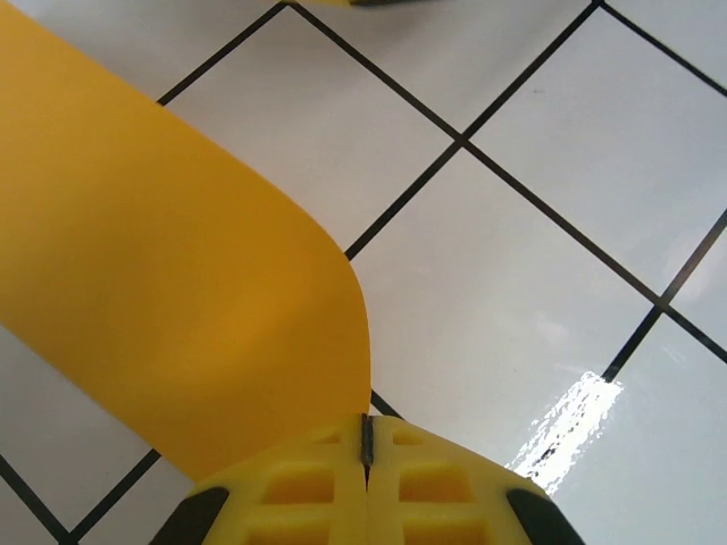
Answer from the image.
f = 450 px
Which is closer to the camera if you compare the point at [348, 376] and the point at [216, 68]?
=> the point at [348, 376]
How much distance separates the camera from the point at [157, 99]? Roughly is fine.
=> approx. 18 centimeters
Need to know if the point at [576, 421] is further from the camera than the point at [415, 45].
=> no
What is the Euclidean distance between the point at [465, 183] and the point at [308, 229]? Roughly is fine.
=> approx. 7 centimeters
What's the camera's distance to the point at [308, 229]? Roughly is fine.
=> approx. 16 centimeters
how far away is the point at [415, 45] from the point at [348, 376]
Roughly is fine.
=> approx. 14 centimeters
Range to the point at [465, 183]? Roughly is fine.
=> approx. 18 centimeters
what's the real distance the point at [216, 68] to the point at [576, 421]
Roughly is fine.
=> approx. 20 centimeters
